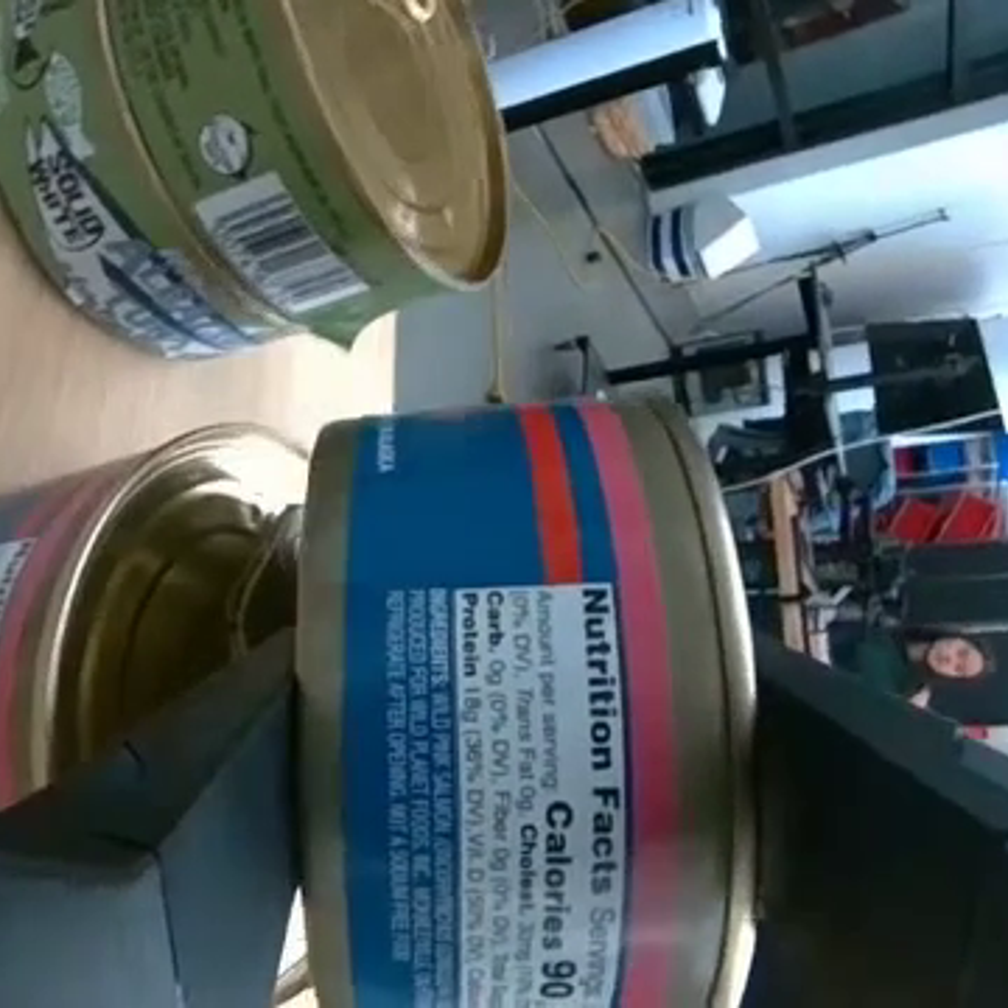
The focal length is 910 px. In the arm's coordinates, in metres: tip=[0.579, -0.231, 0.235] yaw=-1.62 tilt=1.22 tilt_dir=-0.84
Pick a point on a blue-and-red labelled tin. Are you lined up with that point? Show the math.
Blue-and-red labelled tin: pixel (525, 715)
Where the gripper would land if lowered vertically: (20, 705)
Offset right in the picture ≈ -0.021 m (measured in the arm's xy plane; from this camera angle, the point appears right of the landing spot)
Offset up in the picture ≈ -0.010 m
Picture right, in the arm's axes = (cos(yaw), sin(yaw)) = (cos(-1.62), sin(-1.62)) = (-0.049, -0.999)
Picture up, in the arm's axes = (-sin(yaw), cos(yaw)) = (0.999, -0.049)
Move = offset right × picture right + offset up × picture up = -0.021 × (-0.049, -0.999) + (-0.010) × (0.999, -0.049) = (-0.009, 0.021) m
New position = tip + move = (0.579, -0.231) + (-0.009, 0.021) = (0.570, -0.210) m
Length of the move = √((-0.009)² + 0.021²) = 0.023 m
Lined up (within 0.02 m)? 0.023 ≥ 0.02, so no
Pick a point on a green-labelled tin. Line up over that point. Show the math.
Green-labelled tin: pixel (239, 155)
Where the gripper would land if lowered vertically: (20, 705)
Offset right in the picture ≈ -0.018 m (measured in the arm's xy plane; from this camera angle, the point appears right of the landing spot)
Offset up in the picture ≈ 0.076 m
Picture right, in the arm's axes = (cos(yaw), sin(yaw)) = (cos(-1.62), sin(-1.62)) = (-0.049, -0.999)
Picture up, in the arm's axes = (-sin(yaw), cos(yaw)) = (0.999, -0.049)
Move = offset right × picture right + offset up × picture up = -0.018 × (-0.049, -0.999) + 0.076 × (0.999, -0.049) = (0.077, 0.014) m
New position = tip + move = (0.579, -0.231) + (0.077, 0.014) = (0.656, -0.217) m
Length of the move = √(0.077² + 0.014²) = 0.078 m
Lined up to begin with (within 0.02 m)? 0.078 ≥ 0.02, so no
